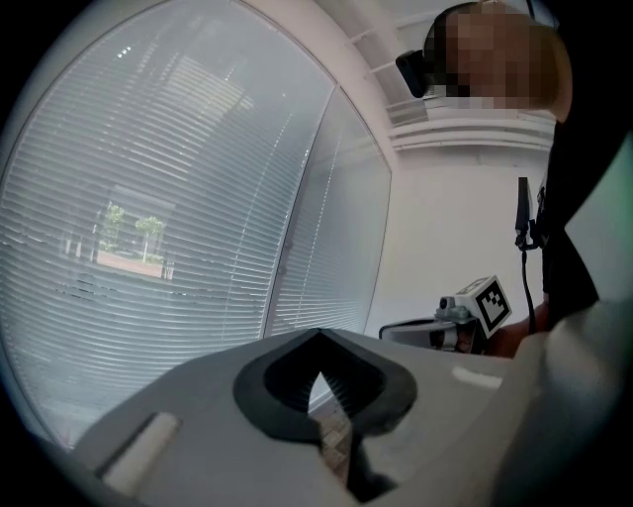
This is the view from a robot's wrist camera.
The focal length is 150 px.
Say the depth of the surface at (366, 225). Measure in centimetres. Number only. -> 117.4
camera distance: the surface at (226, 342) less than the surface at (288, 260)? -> Yes
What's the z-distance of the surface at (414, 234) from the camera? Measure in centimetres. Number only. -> 152.5
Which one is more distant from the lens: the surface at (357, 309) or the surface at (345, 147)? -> surface at (357, 309)
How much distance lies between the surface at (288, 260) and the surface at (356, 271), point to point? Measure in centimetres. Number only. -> 63.7
